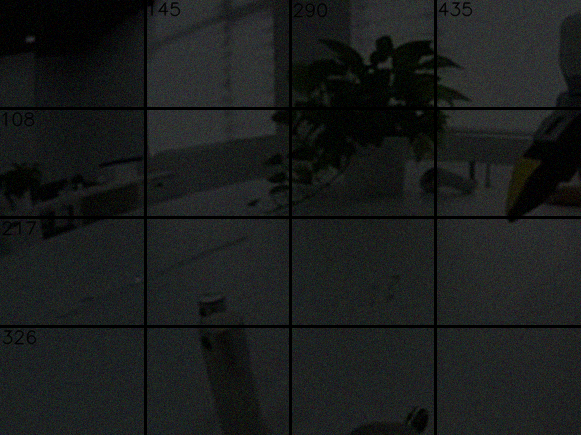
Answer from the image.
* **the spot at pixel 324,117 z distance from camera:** 851 millimetres
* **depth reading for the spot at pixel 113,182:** 3290 millimetres
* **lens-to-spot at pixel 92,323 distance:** 361 millimetres
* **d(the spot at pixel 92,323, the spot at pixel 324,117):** 618 millimetres
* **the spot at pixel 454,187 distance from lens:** 934 millimetres
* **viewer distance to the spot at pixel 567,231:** 532 millimetres
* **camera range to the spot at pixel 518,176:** 253 millimetres
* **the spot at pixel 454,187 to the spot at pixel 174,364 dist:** 820 millimetres
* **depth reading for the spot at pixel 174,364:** 268 millimetres
